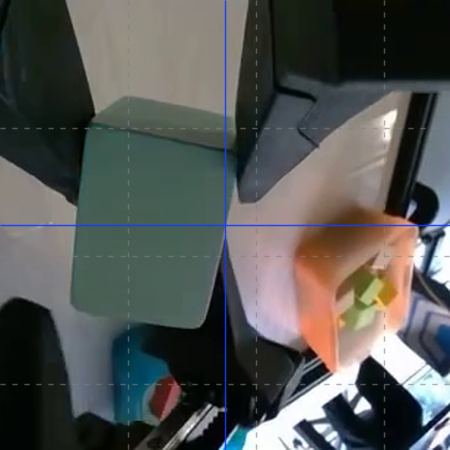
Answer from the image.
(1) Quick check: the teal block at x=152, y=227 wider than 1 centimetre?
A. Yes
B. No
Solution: A
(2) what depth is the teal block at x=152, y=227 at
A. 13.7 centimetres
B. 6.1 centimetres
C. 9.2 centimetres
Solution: C
